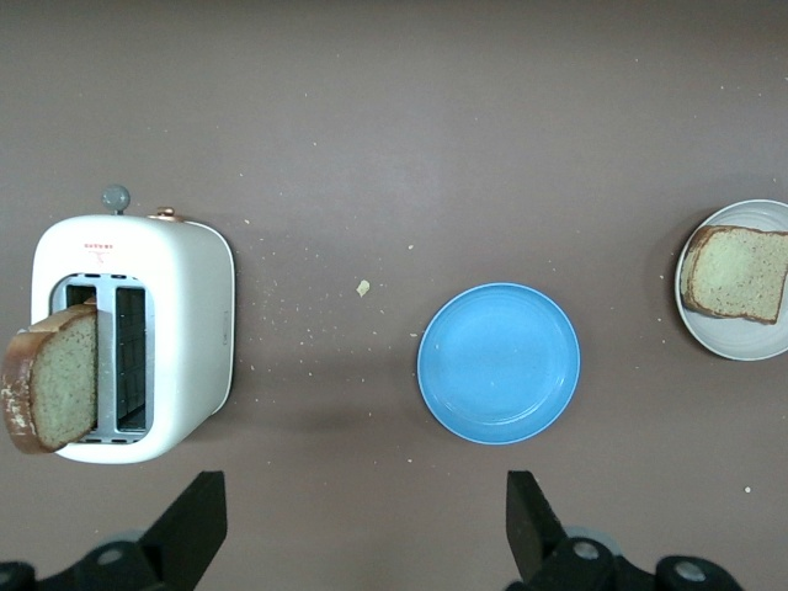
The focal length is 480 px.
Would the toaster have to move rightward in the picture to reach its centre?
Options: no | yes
yes
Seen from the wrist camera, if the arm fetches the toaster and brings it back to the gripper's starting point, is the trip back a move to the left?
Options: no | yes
no
